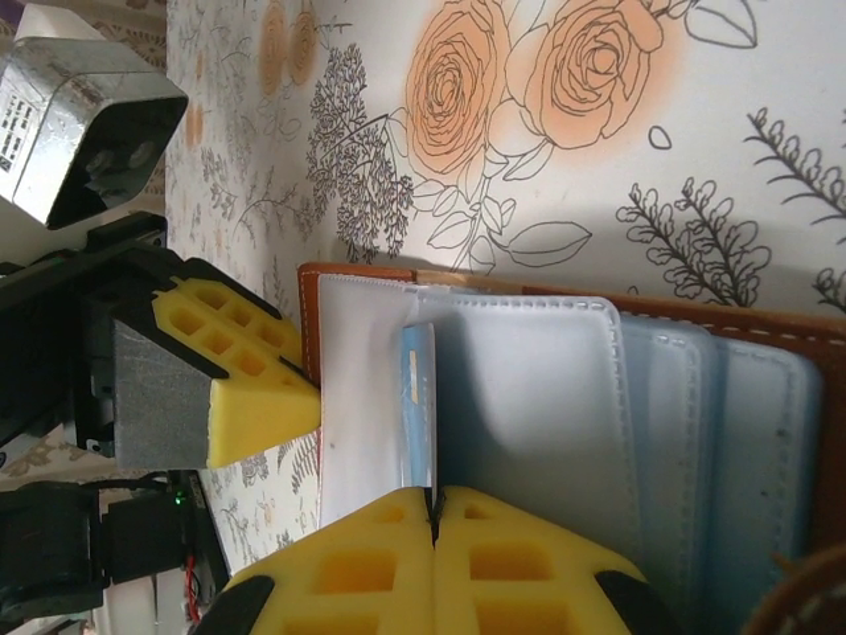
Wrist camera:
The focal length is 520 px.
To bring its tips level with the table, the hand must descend 2.2 cm.
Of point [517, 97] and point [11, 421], point [517, 97] is lower.
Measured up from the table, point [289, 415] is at 1.9 cm.
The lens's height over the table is 7.3 cm.
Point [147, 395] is 5.9 cm above the table.
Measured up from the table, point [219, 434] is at 4.1 cm.
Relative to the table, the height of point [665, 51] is 0.0 cm.
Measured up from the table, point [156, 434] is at 5.7 cm.
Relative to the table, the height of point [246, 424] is 3.3 cm.
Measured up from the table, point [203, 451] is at 4.5 cm.
